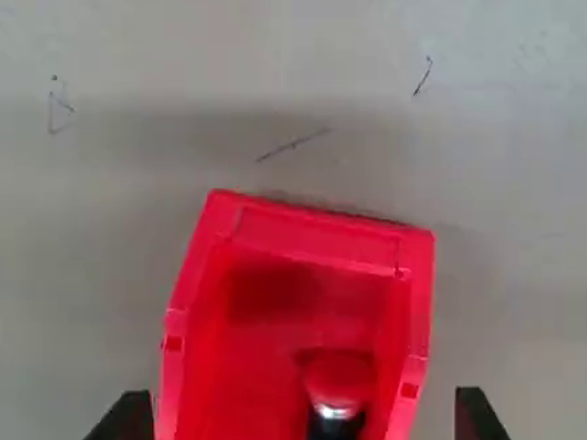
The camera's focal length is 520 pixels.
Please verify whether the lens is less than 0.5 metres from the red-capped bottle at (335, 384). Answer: Yes
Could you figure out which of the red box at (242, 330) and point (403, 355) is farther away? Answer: The red box at (242, 330)
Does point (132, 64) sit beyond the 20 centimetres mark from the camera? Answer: Yes
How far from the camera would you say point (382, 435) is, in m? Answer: 0.226 metres
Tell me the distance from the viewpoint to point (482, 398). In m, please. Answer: 0.123 metres
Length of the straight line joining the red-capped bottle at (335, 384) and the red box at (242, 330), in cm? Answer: 6.1 centimetres
